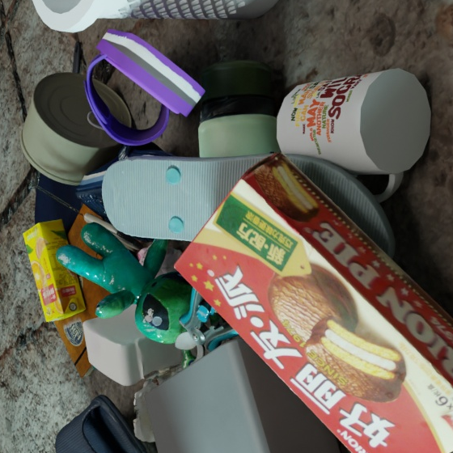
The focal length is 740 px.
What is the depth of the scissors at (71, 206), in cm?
88.9
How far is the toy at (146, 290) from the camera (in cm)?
78.9
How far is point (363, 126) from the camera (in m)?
0.544
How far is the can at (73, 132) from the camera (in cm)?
93.9
